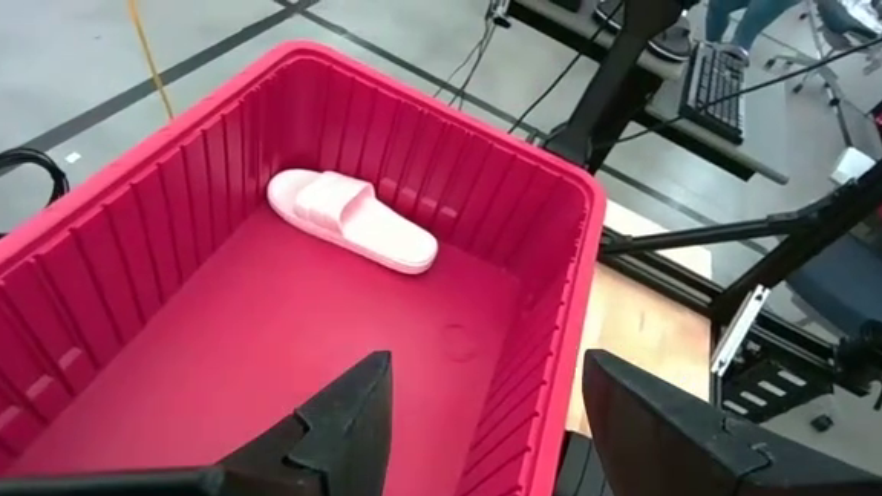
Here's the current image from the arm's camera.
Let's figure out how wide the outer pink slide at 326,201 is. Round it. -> 10 centimetres
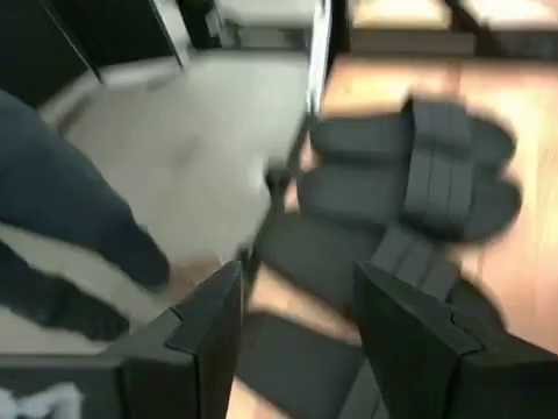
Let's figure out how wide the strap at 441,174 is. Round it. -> 6 centimetres
